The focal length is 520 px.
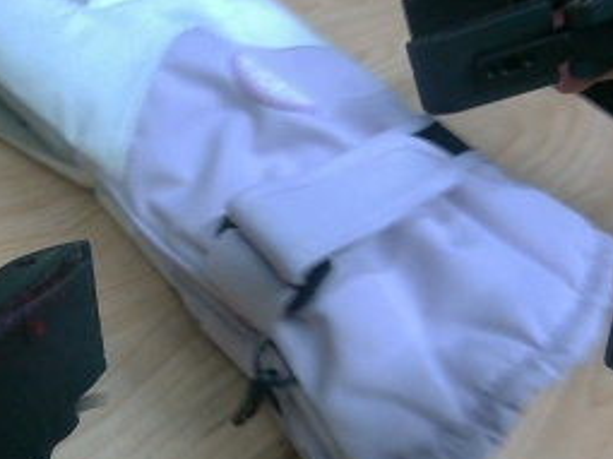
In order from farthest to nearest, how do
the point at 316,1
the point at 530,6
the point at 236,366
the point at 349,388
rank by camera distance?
1. the point at 316,1
2. the point at 236,366
3. the point at 530,6
4. the point at 349,388

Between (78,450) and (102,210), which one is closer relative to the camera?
(78,450)

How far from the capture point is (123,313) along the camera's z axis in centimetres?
17.8

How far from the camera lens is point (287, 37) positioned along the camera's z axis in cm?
19.3

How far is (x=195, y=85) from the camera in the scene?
0.152 m

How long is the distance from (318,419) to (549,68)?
0.116 metres

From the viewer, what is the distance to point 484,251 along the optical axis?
0.139 meters

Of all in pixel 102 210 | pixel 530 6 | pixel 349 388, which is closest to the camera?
pixel 349 388

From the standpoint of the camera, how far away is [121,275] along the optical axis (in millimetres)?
188

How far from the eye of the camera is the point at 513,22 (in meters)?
0.147

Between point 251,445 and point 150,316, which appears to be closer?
point 251,445

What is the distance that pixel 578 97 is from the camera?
389 mm

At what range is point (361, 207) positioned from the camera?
0.134 meters

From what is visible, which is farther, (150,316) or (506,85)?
(150,316)

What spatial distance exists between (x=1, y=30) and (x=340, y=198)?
122mm

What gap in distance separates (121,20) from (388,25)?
0.874ft

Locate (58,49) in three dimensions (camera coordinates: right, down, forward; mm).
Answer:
(-76, -55, 160)

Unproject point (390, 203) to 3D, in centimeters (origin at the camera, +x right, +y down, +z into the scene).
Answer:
(2.2, -0.7, 13.9)

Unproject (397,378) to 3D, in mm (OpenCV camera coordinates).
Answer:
(21, 35, 121)

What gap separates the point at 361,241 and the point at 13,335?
84 mm

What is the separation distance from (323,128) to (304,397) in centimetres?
7.7

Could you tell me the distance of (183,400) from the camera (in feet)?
0.538

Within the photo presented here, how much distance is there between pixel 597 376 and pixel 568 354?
0.114m
